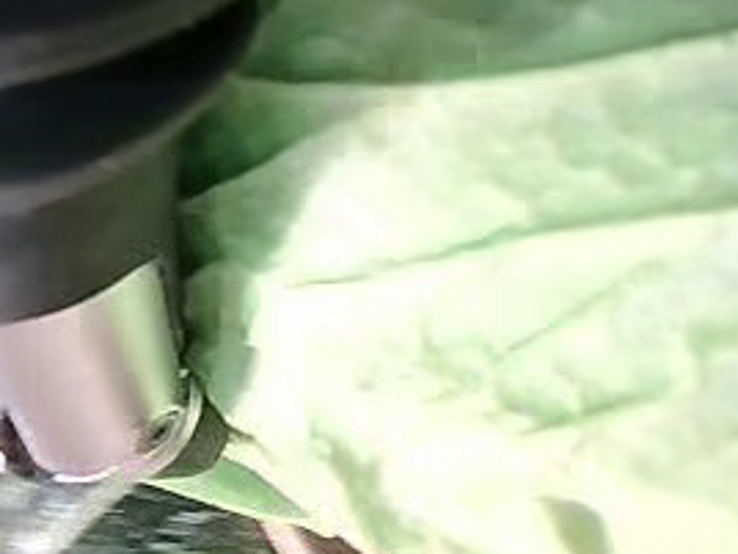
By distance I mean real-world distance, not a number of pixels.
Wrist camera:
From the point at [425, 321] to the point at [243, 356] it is 2.2 cm.
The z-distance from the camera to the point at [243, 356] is 10.0 cm.
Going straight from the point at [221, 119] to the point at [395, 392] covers 3.4 cm.
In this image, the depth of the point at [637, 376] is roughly 8.2 cm.
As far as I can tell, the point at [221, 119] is 9.4 cm from the camera.
